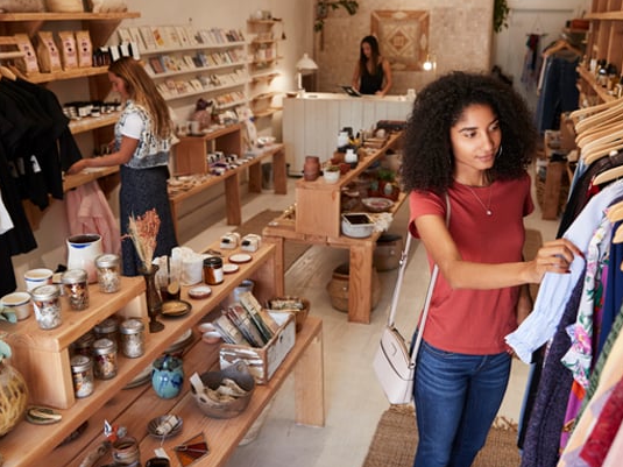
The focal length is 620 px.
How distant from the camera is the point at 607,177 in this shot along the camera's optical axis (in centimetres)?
152

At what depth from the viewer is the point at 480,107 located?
1878 mm

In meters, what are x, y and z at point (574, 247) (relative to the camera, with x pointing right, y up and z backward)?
(0.61, -0.03, -1.43)

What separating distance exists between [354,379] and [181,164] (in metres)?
3.53

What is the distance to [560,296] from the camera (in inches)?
60.1

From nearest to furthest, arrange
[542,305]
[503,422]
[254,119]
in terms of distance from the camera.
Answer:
1. [542,305]
2. [503,422]
3. [254,119]

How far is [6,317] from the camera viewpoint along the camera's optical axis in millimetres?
1721

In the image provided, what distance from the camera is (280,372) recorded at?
2.59 m

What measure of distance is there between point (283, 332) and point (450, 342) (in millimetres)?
877

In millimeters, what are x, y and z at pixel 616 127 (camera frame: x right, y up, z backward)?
(1022, 355, -2055)

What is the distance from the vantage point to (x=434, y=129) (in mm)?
1900

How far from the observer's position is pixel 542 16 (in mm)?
11293

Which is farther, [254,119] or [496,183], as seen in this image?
[254,119]

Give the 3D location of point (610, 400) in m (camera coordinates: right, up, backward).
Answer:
(0.44, -0.24, -0.90)

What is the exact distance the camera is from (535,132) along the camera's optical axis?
2072 mm

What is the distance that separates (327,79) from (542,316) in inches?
387

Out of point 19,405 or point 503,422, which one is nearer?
point 19,405

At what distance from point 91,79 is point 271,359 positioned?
3407 mm

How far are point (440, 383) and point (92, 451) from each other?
1.22 metres

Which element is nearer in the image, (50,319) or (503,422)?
(50,319)

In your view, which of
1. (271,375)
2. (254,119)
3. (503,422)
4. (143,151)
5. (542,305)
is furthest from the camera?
(254,119)

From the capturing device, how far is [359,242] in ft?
13.8

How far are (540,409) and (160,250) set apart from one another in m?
3.28
